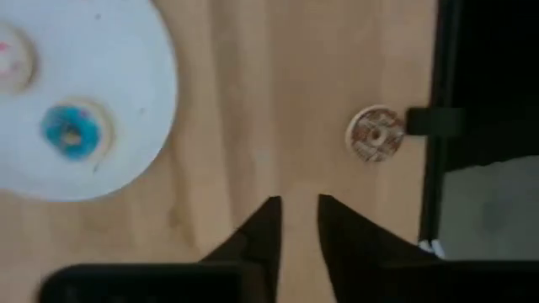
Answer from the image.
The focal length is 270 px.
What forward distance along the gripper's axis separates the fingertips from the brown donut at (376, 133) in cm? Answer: Approx. 12.7 centimetres.
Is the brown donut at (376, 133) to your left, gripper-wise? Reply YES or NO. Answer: NO
